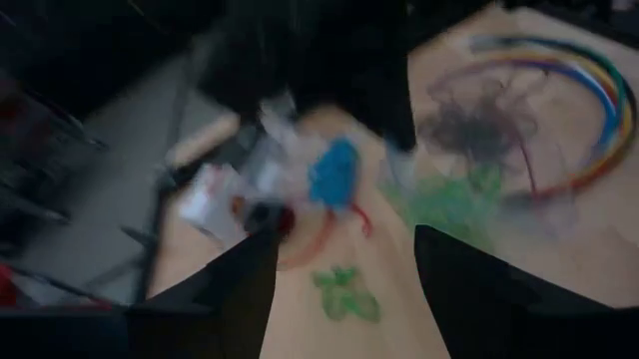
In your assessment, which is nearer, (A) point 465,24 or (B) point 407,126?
(B) point 407,126

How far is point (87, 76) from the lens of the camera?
3.65 m

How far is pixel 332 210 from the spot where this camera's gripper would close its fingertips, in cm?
31.0

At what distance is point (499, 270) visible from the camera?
0.07 meters

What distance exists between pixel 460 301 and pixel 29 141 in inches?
170.73

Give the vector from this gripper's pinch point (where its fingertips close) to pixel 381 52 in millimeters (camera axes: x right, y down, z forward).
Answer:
(21, -86, 57)

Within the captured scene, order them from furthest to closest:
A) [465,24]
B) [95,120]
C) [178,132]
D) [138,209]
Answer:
[95,120] → [178,132] → [138,209] → [465,24]

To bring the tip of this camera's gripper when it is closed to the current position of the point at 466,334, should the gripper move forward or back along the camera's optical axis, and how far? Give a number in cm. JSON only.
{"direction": "back", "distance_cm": 3.2}

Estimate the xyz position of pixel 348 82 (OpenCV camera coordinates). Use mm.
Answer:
(15, -57, 183)

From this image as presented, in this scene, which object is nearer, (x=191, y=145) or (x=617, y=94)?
(x=617, y=94)

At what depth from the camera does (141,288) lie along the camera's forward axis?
50.7cm

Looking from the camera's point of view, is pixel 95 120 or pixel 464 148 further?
pixel 95 120

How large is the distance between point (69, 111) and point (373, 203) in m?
4.53

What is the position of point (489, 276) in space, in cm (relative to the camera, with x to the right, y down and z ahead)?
(3.7, 2.1, 7.0)

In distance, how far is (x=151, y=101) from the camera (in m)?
3.77

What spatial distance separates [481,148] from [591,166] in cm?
10.5

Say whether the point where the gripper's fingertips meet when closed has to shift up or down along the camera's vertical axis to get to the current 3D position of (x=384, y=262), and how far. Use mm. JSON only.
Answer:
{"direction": "down", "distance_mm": 68}

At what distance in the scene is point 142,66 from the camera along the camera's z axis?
3.90 meters

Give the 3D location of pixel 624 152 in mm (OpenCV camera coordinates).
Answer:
(281, -28, 297)

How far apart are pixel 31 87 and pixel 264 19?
464.4 cm

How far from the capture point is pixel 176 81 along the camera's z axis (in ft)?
12.41

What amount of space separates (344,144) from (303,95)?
26.4cm

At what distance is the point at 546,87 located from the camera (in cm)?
38.2

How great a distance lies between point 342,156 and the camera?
44.0 centimetres

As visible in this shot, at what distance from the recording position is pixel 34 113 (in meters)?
3.24

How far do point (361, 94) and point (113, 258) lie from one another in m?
2.50

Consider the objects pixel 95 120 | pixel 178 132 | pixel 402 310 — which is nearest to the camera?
pixel 402 310
